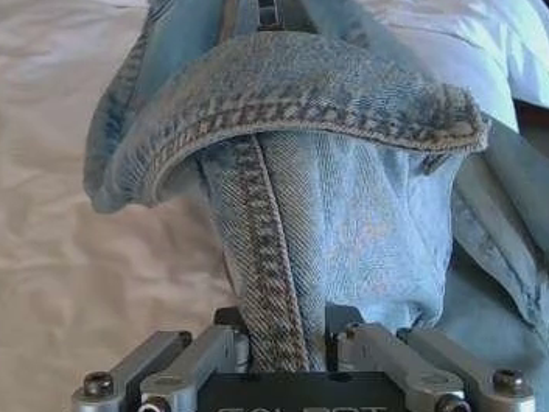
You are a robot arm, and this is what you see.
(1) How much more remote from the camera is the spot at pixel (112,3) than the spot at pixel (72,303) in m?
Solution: Approx. 0.470 metres
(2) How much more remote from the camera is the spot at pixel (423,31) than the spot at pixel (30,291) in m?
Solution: Approx. 0.379 metres
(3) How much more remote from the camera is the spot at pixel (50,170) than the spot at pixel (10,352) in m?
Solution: Approx. 0.190 metres
